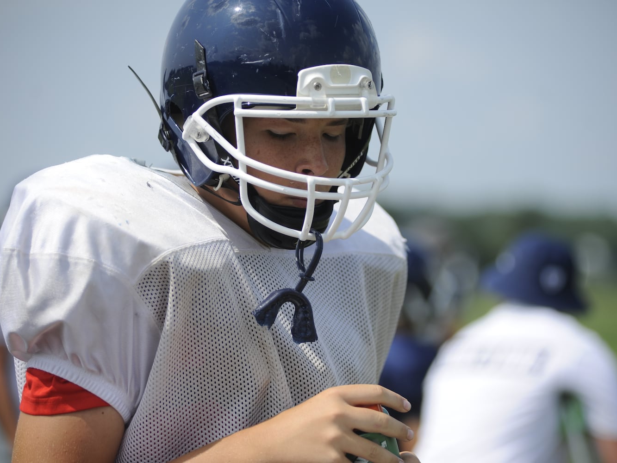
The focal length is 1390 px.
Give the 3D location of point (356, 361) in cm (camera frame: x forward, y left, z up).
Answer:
(348, -12, -33)

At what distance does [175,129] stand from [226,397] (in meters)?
0.78

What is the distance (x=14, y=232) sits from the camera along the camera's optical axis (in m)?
2.70

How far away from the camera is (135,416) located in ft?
9.10

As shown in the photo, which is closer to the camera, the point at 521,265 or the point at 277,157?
the point at 277,157

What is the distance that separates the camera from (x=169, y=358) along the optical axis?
2.77m

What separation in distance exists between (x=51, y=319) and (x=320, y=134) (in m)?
0.89

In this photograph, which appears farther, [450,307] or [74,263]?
[450,307]

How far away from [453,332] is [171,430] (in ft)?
29.4

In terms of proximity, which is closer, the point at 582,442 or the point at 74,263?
the point at 74,263

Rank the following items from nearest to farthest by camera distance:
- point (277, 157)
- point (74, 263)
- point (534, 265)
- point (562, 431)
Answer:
point (74, 263) < point (277, 157) < point (562, 431) < point (534, 265)

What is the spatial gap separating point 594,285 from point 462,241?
687cm

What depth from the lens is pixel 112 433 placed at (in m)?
2.70

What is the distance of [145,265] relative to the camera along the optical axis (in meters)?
2.74

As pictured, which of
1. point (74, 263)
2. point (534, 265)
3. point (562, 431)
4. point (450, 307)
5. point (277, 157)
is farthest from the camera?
point (450, 307)

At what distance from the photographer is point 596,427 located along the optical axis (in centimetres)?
653

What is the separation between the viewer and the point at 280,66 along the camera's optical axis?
10.2ft

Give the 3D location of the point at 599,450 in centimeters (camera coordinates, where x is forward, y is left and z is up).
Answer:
(662, -139, -104)

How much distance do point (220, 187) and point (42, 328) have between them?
2.39 ft

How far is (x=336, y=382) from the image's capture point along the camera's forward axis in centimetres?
322

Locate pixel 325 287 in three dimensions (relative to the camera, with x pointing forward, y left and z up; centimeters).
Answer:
(356, -4, -14)

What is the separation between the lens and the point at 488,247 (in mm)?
78710

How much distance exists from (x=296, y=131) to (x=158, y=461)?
80cm
